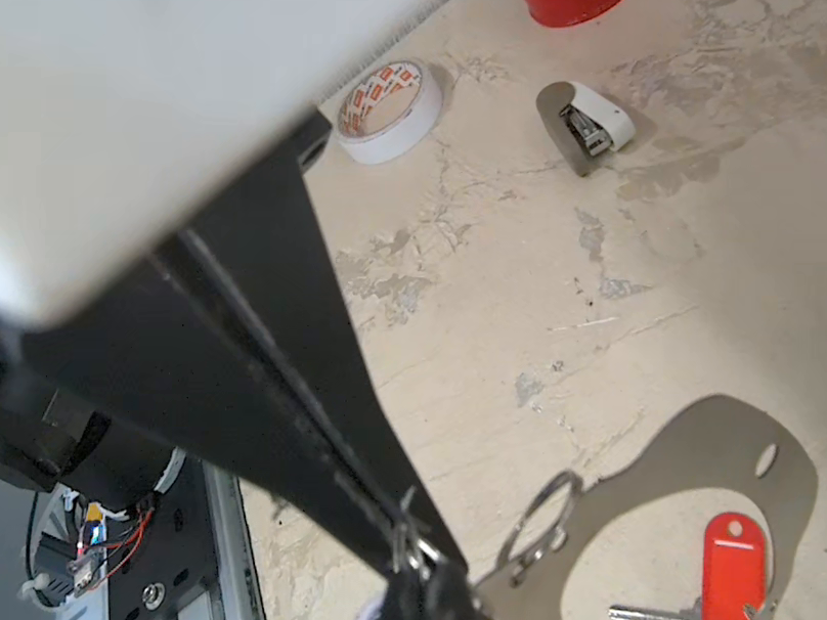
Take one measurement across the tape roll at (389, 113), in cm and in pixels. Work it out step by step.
True size: about 8.8 cm
Opposite edges: (345, 149), (431, 75)
Size in pixels = sqrt((431 - 345)^2 + (149 - 75)^2) = 113 px
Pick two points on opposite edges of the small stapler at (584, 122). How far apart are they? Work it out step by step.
True size: about 5.8 cm
Opposite edges: (554, 82), (607, 151)
Size in pixels = sqrt((607 - 554)^2 + (151 - 82)^2) = 87 px
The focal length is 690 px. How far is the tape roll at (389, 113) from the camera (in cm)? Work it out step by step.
Distance from the camera = focal length * true size / size in pixels = 690 * 8.8 / 113 = 53.7 cm
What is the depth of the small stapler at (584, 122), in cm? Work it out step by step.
Distance from the camera = focal length * true size / size in pixels = 690 * 5.8 / 87 = 46.0 cm
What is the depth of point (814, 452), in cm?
28.2
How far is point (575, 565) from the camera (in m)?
0.30
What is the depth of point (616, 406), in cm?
33.6
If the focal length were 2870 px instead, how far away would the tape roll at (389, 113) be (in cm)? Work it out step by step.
Distance from the camera = focal length * true size / size in pixels = 2870 * 8.8 / 113 = 223.5 cm
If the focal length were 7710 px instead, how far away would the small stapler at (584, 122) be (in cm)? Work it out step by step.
Distance from the camera = focal length * true size / size in pixels = 7710 * 5.8 / 87 = 514.0 cm
